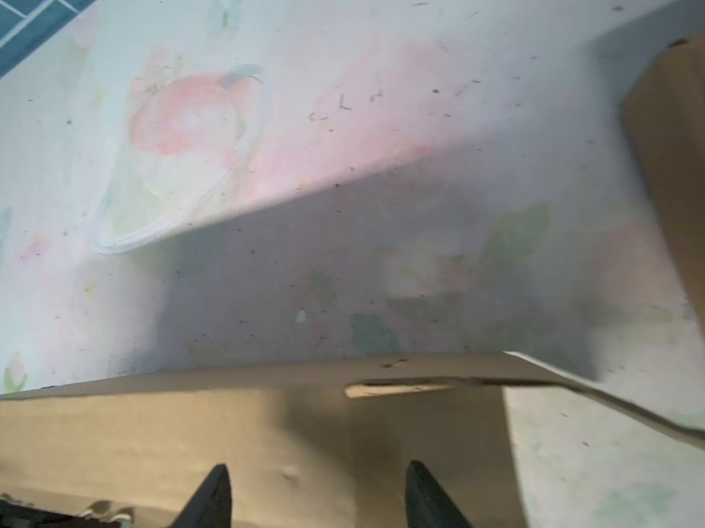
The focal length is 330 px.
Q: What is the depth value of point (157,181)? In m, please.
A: Somewhere near 0.351 metres.
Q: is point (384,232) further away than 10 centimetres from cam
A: Yes.
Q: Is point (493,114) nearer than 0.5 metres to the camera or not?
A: Yes.
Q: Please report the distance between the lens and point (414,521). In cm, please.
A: Looks like 8.1 centimetres.
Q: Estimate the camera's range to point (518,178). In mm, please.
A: Estimated at 245 millimetres.
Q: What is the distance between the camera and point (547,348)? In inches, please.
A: About 9.0 inches from the camera.
